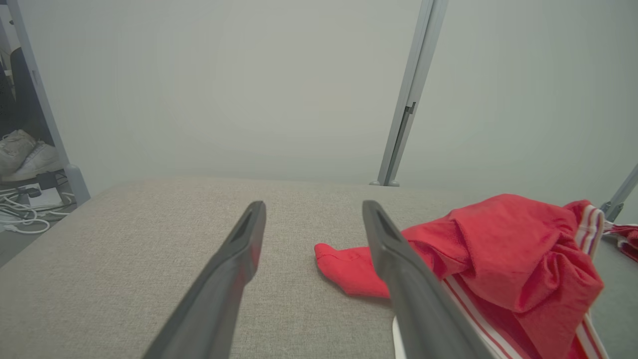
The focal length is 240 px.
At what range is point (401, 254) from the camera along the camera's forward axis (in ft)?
0.244

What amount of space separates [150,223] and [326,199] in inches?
10.57

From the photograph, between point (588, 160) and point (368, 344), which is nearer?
point (368, 344)

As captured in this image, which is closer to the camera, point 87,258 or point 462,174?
point 87,258

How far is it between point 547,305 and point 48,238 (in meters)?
0.564

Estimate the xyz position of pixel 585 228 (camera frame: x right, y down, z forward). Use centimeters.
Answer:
(25.3, 3.5, 22.1)

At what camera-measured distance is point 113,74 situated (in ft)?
1.999

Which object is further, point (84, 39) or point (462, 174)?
point (462, 174)

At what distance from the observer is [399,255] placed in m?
0.074

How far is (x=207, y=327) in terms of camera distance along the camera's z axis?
5.7 centimetres

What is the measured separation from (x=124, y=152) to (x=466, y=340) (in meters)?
0.913

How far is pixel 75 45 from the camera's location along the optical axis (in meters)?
0.566

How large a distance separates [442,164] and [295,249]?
710mm

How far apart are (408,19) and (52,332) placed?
0.831m

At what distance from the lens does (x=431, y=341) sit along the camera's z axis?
0.053 metres

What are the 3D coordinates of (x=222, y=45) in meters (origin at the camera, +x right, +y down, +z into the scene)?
(-0.244, -0.364, 0.603)

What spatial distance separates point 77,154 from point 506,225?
3.392ft

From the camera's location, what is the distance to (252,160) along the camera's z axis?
2.497ft

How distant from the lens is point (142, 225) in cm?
32.9

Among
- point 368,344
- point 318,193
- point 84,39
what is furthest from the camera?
point 84,39

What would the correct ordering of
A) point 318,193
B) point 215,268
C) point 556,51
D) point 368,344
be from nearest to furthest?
point 215,268
point 368,344
point 318,193
point 556,51

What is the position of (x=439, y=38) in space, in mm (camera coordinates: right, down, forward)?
(322, -408, 641)

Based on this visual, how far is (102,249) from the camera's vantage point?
28.4cm
